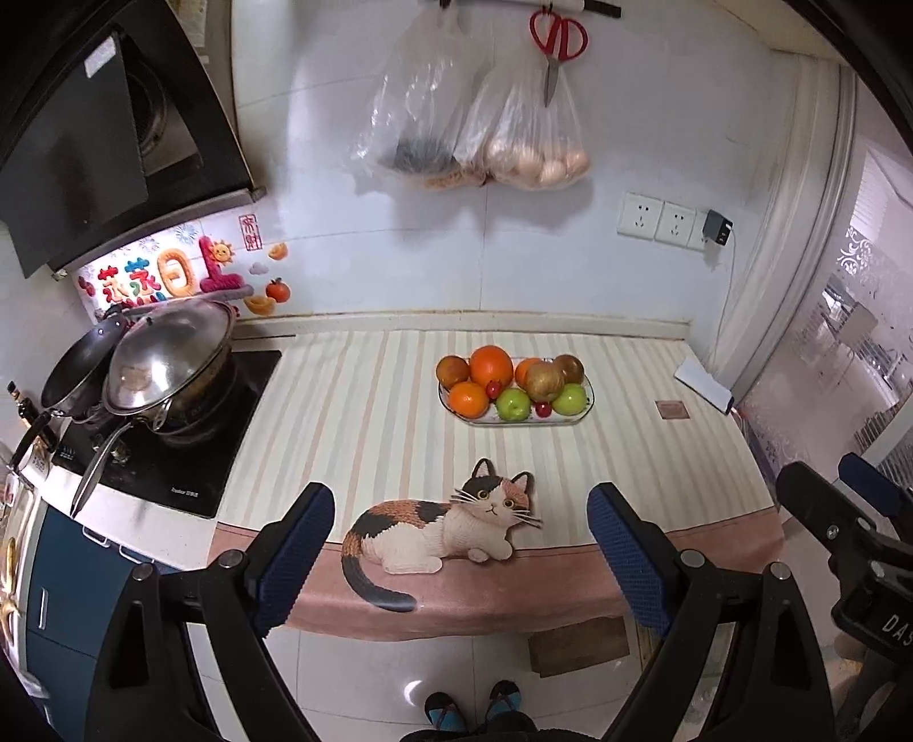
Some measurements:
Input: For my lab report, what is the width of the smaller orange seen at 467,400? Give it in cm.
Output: 6.6 cm.
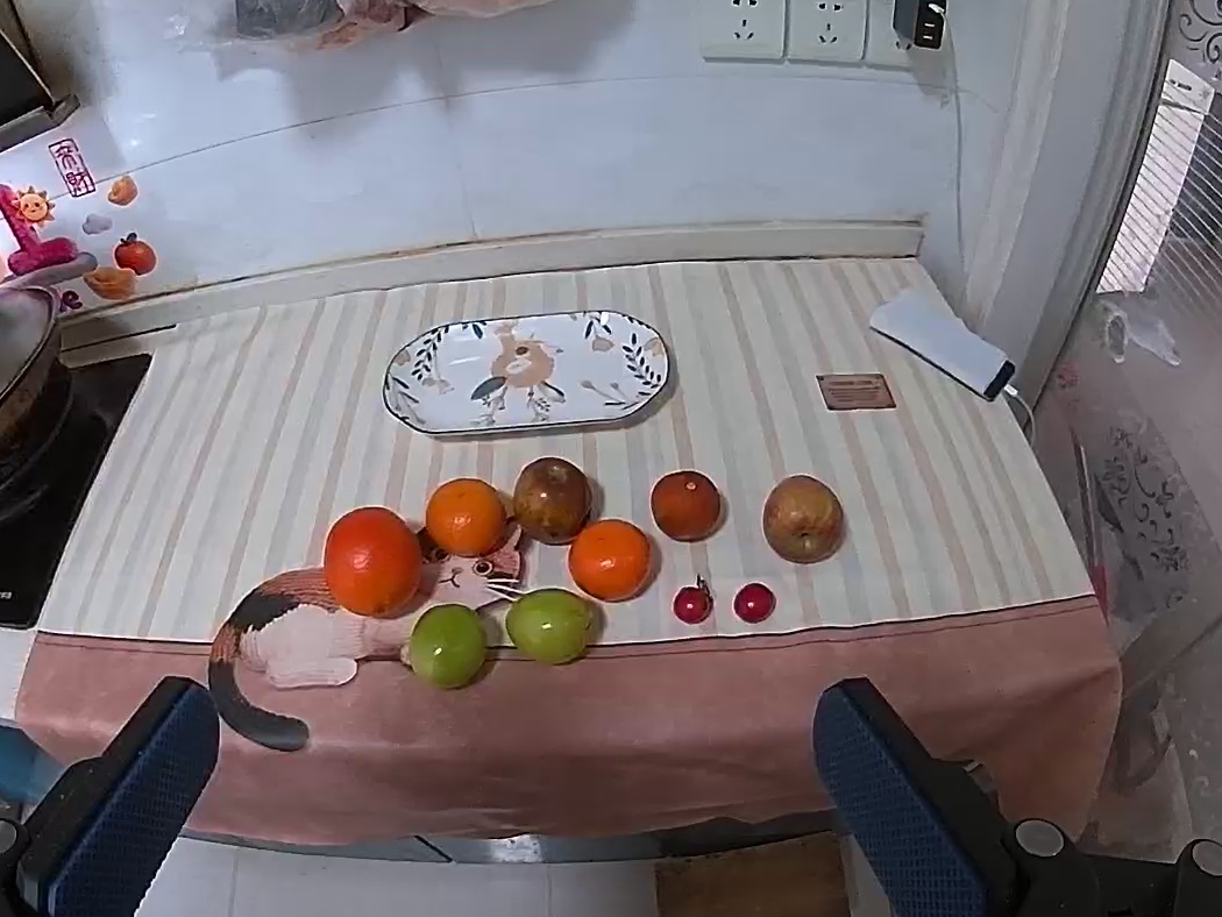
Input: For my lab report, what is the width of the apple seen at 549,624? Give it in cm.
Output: 6.1 cm.
